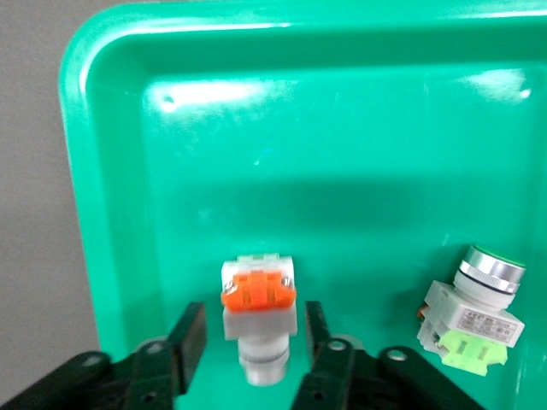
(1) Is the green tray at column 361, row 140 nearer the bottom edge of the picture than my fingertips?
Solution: nope
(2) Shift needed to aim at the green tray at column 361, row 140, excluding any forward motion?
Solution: right 5.6 centimeters; up 9.7 centimeters
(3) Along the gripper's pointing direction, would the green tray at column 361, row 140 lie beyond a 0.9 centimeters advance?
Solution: yep
